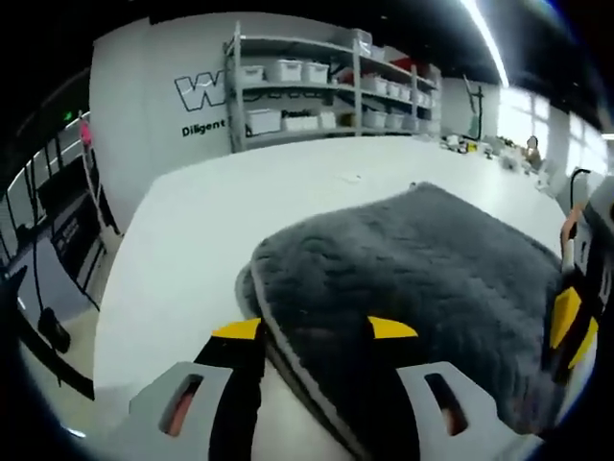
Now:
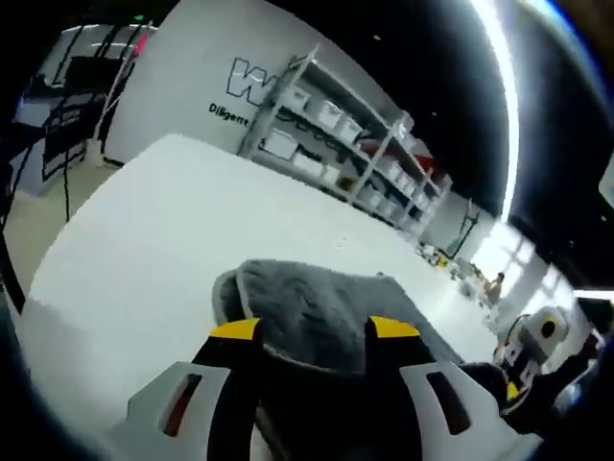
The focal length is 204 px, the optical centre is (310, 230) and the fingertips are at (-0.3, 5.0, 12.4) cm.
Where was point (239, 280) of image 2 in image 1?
[253, 272]
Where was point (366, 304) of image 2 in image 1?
[403, 225]
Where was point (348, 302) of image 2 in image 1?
[383, 230]
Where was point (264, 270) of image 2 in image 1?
[272, 247]
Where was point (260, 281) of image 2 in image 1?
[271, 262]
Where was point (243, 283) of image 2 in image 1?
[257, 273]
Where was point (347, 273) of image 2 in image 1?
[377, 200]
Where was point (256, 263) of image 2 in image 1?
[264, 244]
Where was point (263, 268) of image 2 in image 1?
[271, 246]
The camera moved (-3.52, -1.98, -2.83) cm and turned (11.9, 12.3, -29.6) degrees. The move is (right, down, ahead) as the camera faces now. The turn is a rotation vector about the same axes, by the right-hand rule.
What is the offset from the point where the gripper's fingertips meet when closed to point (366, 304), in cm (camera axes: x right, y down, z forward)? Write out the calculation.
In image 1: (403, 225)
Lens distortion: too large to triangulate
Depth ≈ 27.7 cm
Right of the camera ≈ 8.2 cm
Down from the camera ≈ 10.9 cm
From the fingertips = (right, down, depth) − fingertips = (8.2, 10.9, 27.7) − (-0.3, 5.0, 12.4) = (8.5, 5.9, 15.3) cm
Would closing now pinch that exact spot? no
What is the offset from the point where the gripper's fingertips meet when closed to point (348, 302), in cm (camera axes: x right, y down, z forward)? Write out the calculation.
In image 1: (383, 230)
Lens distortion: small
Corrected for the turn = (383, 230) rotated by (-11.9, -12.3, 29.6) degrees = (320, 295)
Shift in x = 320 − 348 = -28 px
Pixels from centre = 320 − 310 = 10 px
Depth = (focal length × move right − pixels from centre × move ahead) ÷ shift = (204 × (-3.52) − 10 × (-2.83)) ÷ (-28) = (-718.08 − (-28.3)) ÷ (-28) = -689.78 ÷ (-28) = 24.6 cm
Right of the camera ≈ 4.9 cm
Down from the camera ≈ 9.1 cm
From the fingertips = (right, down, depth) − fingertips = (4.9, 9.1, 24.6) − (-0.3, 5.0, 12.4) = (5.2, 4.1, 12.2) cm
Would closing now pinch that exact spot? no
